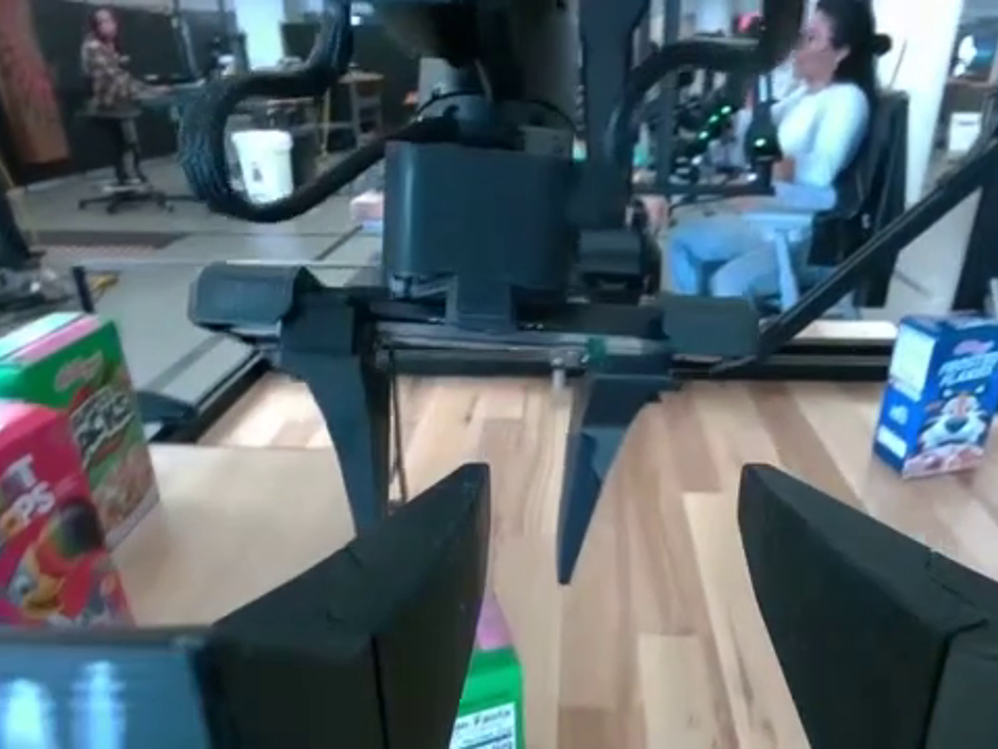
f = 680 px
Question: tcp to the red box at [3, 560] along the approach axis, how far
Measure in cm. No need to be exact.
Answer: 12 cm.

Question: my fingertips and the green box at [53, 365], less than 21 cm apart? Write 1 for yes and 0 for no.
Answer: 0

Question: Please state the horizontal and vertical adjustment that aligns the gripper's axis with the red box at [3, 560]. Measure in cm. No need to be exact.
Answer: Left 22 cm / down 9 cm.

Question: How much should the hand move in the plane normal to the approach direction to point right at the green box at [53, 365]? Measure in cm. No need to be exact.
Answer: Left 26 cm / down 5 cm.

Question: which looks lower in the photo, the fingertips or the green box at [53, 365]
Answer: The fingertips.

